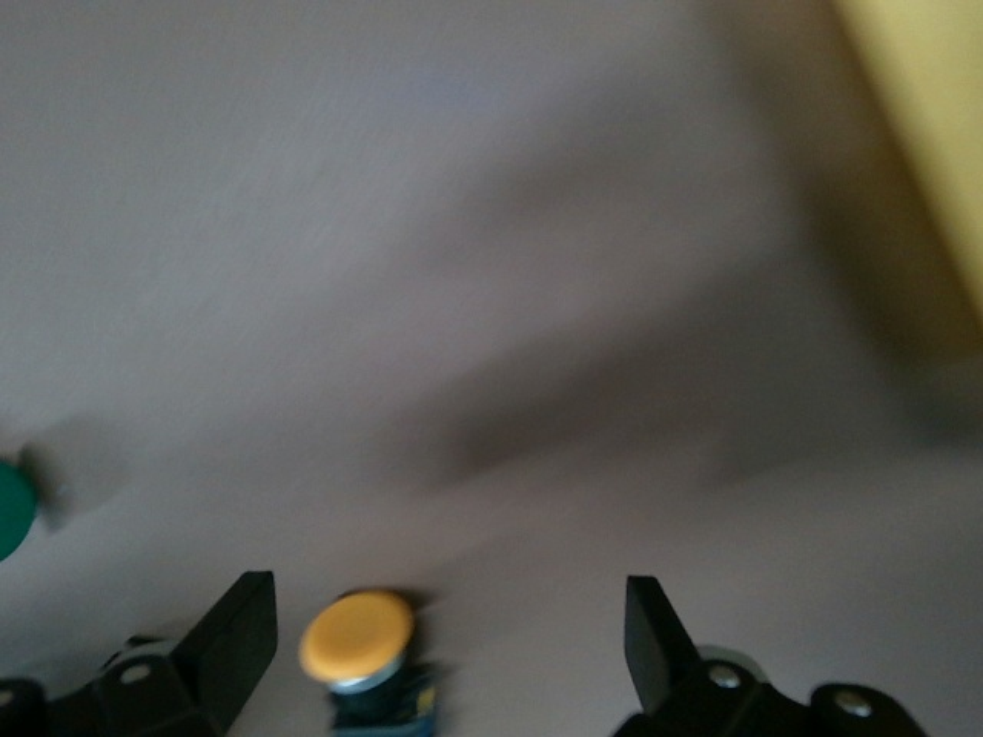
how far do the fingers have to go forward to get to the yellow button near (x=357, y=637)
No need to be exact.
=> 6 centimetres ahead.
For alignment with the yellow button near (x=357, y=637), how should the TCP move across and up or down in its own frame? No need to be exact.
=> The gripper should go 4 centimetres to the left and 5 centimetres down.
